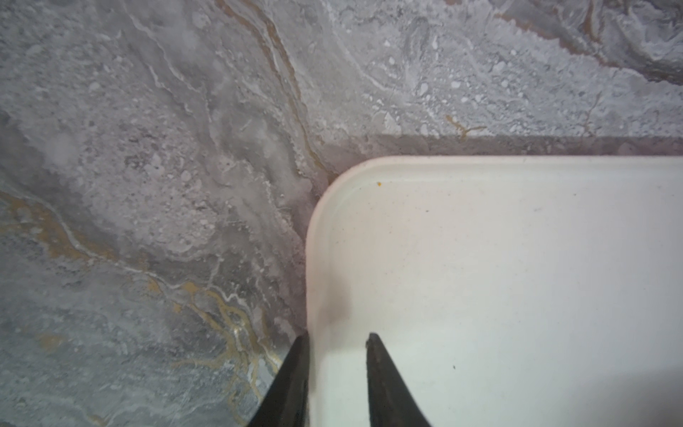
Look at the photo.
Report the distance the tray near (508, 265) lies ahead of the fingertips along the gripper's heading. Reply in plain English. 3.2 cm ahead.
Is the tray sitting left or right of the fingertips? Reply in plain English. Easy: right.
Looking at this wrist-camera photo, should the end effector go up or down to be pointed right at the tray? Reply in plain English. Direction: up.
